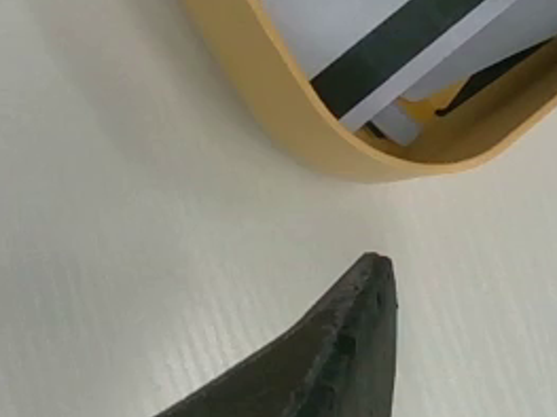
Q: Based on this photo, what's the distance between pixel (56, 104) and pixel (94, 53), in cm? Number only.
A: 1.5
Q: Quick one: depth of pixel (333, 94), in cm? Number only.
A: 23.5
Q: I'd like the distance from the camera to pixel (244, 208). Measure in cm. Number only.
A: 24.0
Q: I want to know how far pixel (56, 104) is from the camera. Measure in cm. Number only.
A: 22.6
Q: Could you check which is nearer to the camera, pixel (94, 53) or pixel (486, 242)?
A: pixel (94, 53)
Q: What distance is pixel (439, 119) from the camera at, in cm? Number only.
A: 24.6
